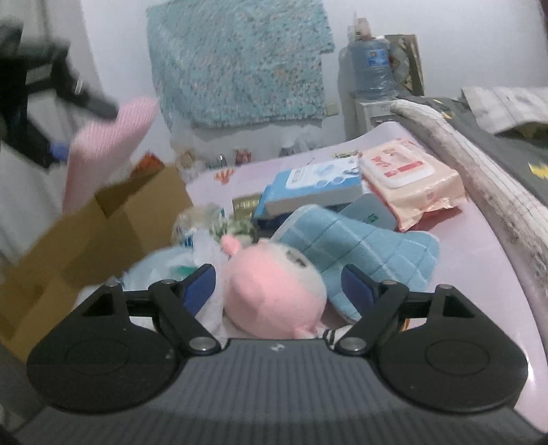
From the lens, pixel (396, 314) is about 7 centimetres away.
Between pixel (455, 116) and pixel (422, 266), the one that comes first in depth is pixel (422, 266).
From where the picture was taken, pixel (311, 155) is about 57 centimetres away.
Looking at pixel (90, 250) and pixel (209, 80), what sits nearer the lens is pixel (90, 250).
